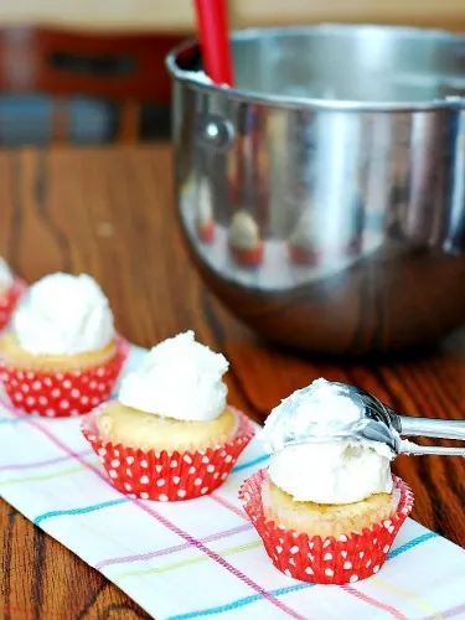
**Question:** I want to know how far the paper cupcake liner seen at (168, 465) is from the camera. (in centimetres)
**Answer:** around 84.6 centimetres

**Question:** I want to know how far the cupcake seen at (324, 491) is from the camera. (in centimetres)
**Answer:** around 78.0 centimetres

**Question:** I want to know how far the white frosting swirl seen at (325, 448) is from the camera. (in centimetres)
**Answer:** around 77.8 centimetres

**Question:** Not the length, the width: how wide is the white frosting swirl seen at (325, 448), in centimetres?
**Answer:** around 5.2 centimetres

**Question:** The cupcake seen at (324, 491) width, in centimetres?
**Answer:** around 6.2 centimetres

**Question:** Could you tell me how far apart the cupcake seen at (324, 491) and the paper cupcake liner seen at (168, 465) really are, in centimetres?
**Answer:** around 9.2 centimetres

